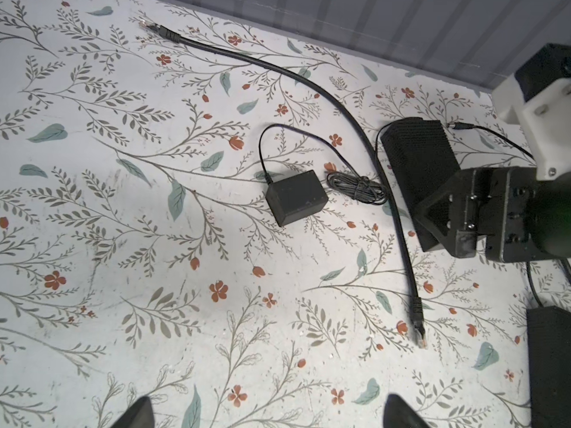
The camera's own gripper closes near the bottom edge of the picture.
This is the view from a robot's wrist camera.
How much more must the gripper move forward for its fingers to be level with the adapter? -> 19.8 centimetres
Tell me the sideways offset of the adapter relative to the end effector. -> 3.1 centimetres to the right
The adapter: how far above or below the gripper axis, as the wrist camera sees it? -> 0.4 centimetres up
